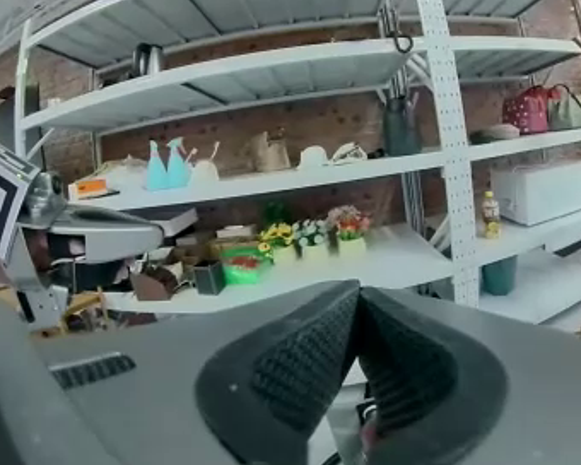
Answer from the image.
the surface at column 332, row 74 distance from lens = 0.946m
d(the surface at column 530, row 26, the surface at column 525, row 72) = 0.527m
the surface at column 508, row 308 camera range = 1.021m
